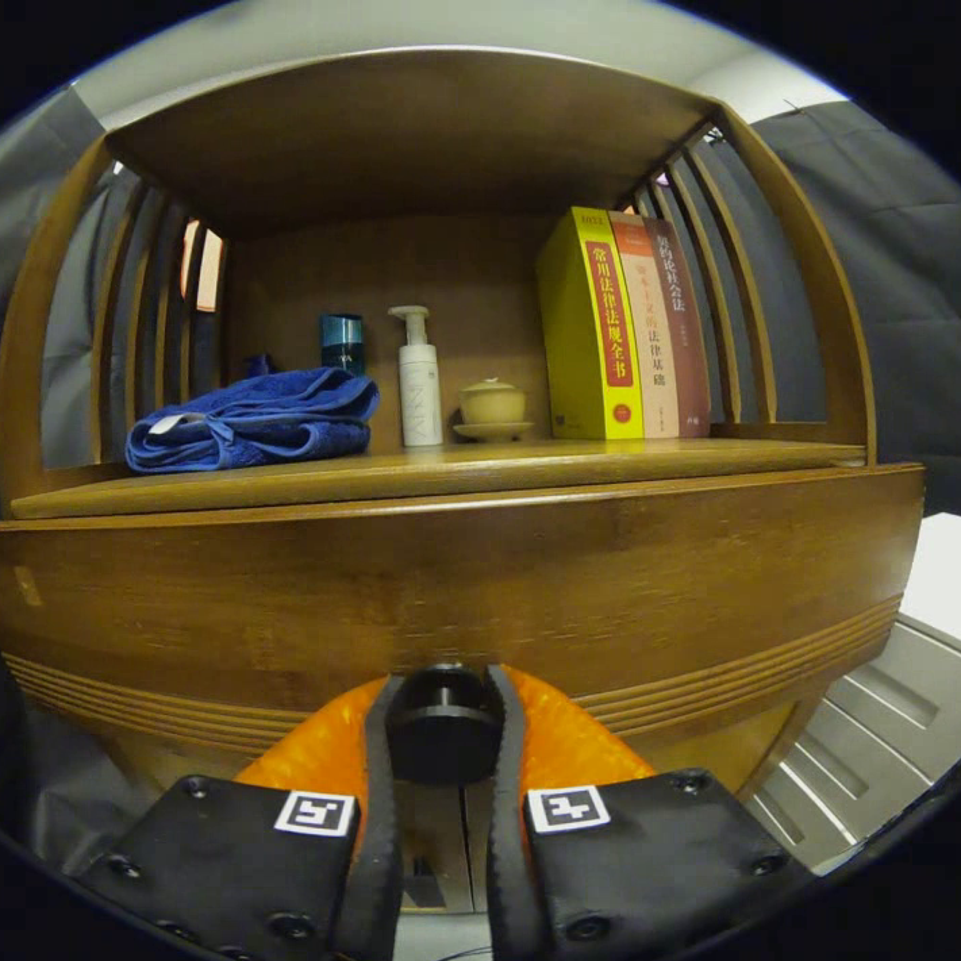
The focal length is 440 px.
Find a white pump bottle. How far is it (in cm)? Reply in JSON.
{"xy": [421, 389], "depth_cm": 47.1}
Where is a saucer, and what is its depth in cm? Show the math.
Pixel: (481, 430)
Edges: (457, 433), (527, 430)
Size in pixels = sqrt((527 - 457)**2 + (433 - 430)**2) = 70 px
Actual size ~ 7.2 cm
Distance from the camera = focal length * actual size / size in pixels = 440 * 7.2 / 70 = 45.3 cm
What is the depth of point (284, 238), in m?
0.477
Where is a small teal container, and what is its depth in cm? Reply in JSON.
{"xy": [343, 326], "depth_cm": 47.0}
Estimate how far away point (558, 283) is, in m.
0.424
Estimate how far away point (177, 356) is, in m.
0.437
